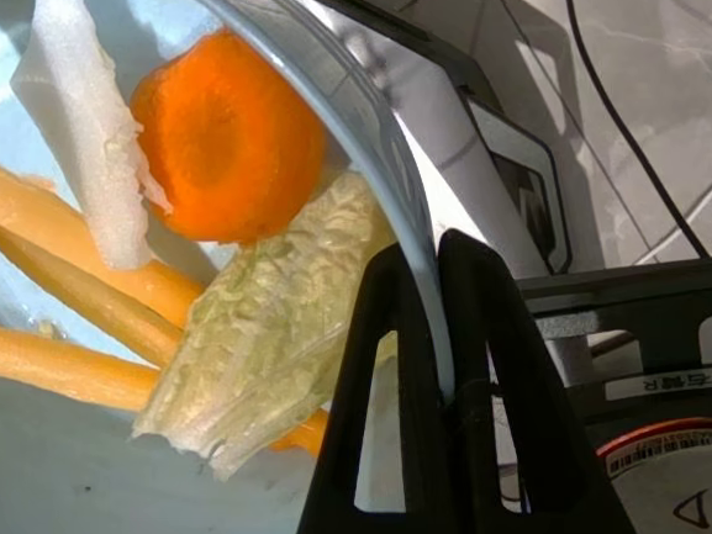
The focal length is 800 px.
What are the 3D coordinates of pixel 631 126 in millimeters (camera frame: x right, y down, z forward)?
(331, -169, 949)

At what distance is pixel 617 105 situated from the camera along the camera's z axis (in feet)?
3.074

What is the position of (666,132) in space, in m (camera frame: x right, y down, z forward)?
(0.374, -0.161, 0.945)

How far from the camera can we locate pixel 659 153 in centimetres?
95.9

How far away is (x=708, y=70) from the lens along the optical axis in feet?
2.951

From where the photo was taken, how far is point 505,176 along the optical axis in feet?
2.569

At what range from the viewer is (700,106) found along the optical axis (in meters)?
0.923

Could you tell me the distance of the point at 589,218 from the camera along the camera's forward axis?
1020 millimetres

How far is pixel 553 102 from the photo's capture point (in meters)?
0.949

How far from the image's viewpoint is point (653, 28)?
885 millimetres

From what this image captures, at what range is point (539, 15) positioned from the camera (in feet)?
2.952

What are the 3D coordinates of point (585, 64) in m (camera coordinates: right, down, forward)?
(0.267, -0.234, 0.919)
